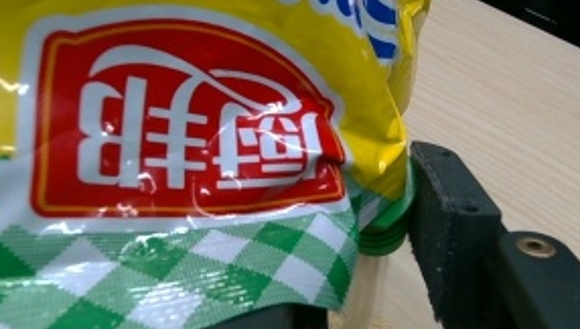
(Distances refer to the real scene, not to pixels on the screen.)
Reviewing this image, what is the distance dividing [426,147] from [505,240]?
3.4 centimetres

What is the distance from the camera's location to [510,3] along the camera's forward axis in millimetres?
1634

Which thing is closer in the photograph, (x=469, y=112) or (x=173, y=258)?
(x=173, y=258)

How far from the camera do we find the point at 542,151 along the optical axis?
12.27 inches

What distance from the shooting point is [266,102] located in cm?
7.0

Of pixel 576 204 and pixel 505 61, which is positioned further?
pixel 505 61

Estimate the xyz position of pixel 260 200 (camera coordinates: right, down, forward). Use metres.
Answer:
(-0.004, 0.005, 0.067)

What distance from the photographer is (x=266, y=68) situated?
6.9 cm

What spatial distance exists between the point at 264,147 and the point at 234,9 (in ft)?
0.068

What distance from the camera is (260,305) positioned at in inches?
2.34

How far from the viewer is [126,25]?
59 mm

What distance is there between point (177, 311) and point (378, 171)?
0.042 metres

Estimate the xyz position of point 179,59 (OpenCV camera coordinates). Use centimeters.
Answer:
(-1.5, -1.5, 6.3)

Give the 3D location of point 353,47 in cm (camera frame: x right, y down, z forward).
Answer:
(1.1, -2.0, 7.3)

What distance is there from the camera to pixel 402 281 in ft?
0.715

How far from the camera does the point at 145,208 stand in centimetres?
6.2

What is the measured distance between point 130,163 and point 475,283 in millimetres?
61

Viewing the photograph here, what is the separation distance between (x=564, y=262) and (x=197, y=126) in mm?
61

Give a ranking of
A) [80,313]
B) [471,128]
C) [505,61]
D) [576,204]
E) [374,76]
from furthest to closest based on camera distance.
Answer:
[505,61]
[471,128]
[576,204]
[374,76]
[80,313]

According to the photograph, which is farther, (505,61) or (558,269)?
(505,61)

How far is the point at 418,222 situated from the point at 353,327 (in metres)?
0.124

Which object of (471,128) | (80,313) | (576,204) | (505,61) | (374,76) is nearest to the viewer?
(80,313)

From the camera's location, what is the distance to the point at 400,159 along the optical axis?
84 millimetres
